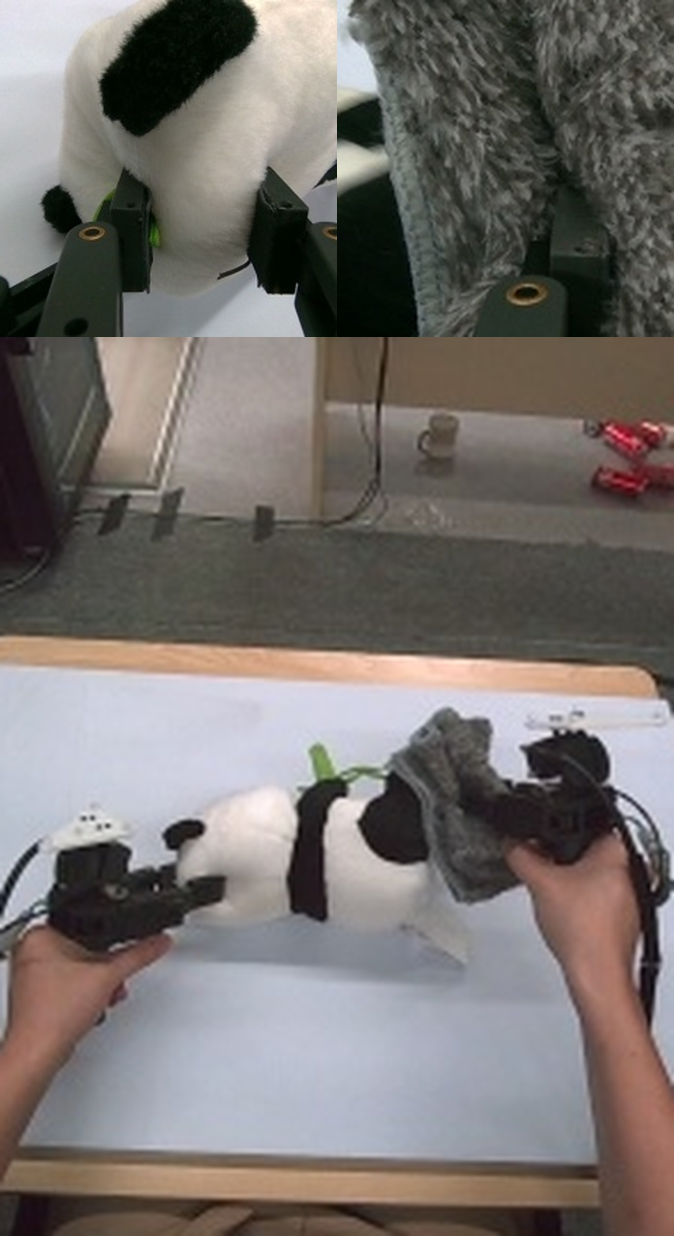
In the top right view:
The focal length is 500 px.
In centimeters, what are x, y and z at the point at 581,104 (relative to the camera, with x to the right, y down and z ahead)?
(1.4, -1.2, 9.0)

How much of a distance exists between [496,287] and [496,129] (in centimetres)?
3.7

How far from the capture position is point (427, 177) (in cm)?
10.8

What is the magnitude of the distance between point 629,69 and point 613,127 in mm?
11

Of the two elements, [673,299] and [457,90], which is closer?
[673,299]

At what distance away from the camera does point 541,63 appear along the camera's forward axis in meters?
0.096

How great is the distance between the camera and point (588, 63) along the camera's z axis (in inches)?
3.54

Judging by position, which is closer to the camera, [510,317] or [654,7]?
[510,317]

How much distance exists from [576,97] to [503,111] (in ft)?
0.059

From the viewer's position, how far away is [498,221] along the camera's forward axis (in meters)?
0.101

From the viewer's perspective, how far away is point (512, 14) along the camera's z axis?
0.106m

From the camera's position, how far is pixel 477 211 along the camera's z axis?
103 mm

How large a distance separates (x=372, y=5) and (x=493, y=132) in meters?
0.033

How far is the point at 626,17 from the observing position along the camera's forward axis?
8.9 centimetres

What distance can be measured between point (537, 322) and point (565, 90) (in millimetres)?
45

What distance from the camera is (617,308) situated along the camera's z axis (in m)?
0.075

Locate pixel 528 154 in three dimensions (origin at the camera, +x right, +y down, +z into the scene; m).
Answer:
(0.005, -0.003, 0.103)

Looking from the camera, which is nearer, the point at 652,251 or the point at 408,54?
the point at 652,251

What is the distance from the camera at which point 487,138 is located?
0.101 m

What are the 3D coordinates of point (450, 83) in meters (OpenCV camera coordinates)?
(-0.010, -0.017, 0.102)

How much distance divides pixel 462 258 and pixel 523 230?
0.052ft
